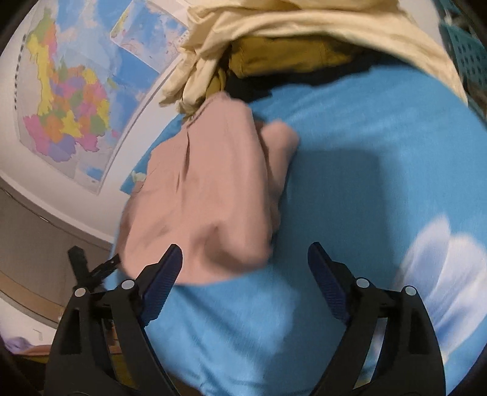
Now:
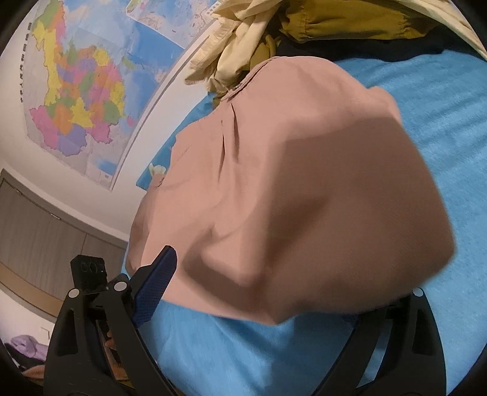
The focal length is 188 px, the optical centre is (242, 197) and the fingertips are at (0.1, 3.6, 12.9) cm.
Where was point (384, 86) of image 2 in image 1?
[298, 114]
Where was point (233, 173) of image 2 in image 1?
[181, 189]
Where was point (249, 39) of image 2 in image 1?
[204, 74]
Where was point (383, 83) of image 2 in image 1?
[299, 112]
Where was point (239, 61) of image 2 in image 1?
[197, 93]
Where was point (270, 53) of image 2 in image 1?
[220, 85]
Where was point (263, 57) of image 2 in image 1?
[215, 88]
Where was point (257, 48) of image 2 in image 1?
[211, 81]
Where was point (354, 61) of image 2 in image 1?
[285, 90]
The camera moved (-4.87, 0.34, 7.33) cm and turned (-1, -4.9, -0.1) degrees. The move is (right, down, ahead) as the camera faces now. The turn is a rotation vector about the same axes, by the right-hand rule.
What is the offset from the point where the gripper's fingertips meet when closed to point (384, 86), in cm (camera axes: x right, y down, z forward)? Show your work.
Match in image 1: (298, 114)
Lens distortion: too large to triangulate
Depth ≈ 11.8 cm
Right of the camera ≈ 13.7 cm
Down from the camera ≈ -10.8 cm
Offset = (right, down, depth) - fingertips = (13.7, -10.8, 11.8) - (0.1, 3.6, 12.9) = (13.6, -14.4, -1.1) cm
Between the fingers? no
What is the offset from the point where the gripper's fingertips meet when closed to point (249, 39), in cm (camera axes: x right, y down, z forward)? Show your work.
Match in image 1: (204, 74)
Lens distortion: too large to triangulate
Depth ≈ 18.2 cm
Right of the camera ≈ 0.8 cm
Down from the camera ≈ -20.8 cm
Offset = (right, down, depth) - fingertips = (0.8, -20.8, 18.2) - (0.1, 3.6, 12.9) = (0.7, -24.4, 5.3) cm
Between the fingers? no
